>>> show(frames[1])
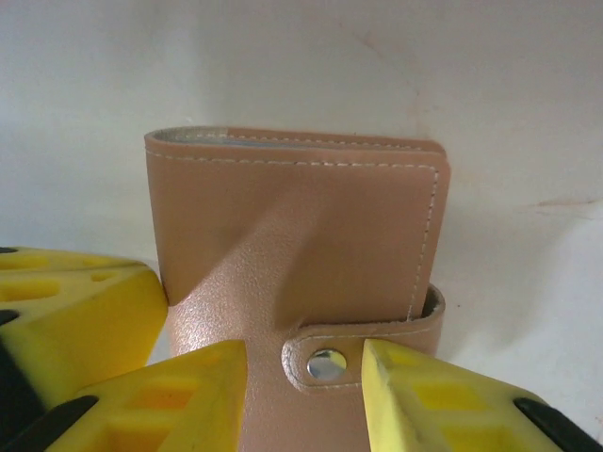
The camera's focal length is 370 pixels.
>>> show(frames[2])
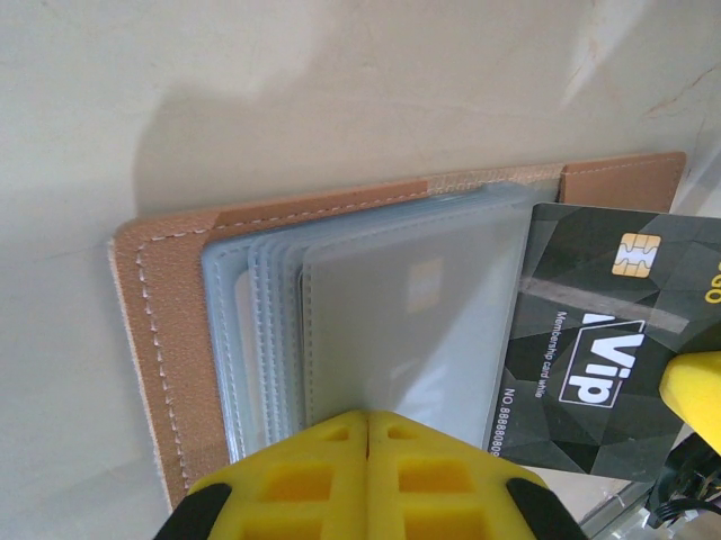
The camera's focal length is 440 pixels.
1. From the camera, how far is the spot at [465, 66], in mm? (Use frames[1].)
89
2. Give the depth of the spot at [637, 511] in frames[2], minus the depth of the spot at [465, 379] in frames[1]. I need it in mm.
241
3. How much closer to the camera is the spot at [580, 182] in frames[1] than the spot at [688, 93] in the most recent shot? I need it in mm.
40
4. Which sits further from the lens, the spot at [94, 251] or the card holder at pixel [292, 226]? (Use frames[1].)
spot at [94, 251]
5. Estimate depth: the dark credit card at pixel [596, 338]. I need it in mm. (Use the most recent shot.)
112
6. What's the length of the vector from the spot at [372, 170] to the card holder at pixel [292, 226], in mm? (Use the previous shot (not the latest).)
22
